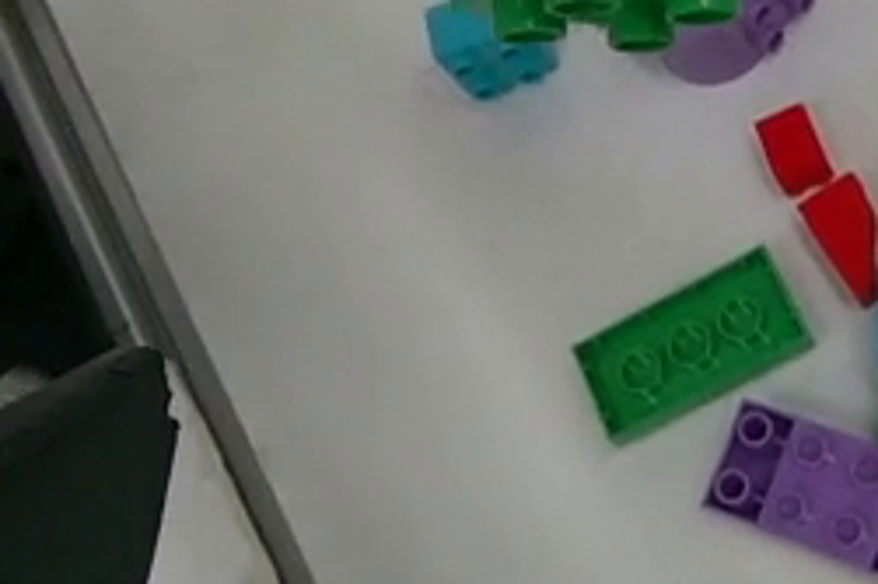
Query: If the items were listed from top to bottom as they appear in the image, would the purple brick at [729, 50] come before the green brick at [718, 330]?
(A) yes (B) no
Result: (A) yes
Query: If the photo were read like a map with north at the top, which of the green brick at [718, 330] or the purple brick at [729, 50] would be further north?
(A) the purple brick (B) the green brick
Result: (A) the purple brick
Query: Which half, bottom or top, does the purple brick at [729, 50] occupy after the frame is given a three-quarter turn clockwise?
(A) top (B) bottom
Result: (A) top
Query: Of left or right, which half of the picture contains the green brick at [718, 330]?
(A) right (B) left
Result: (A) right
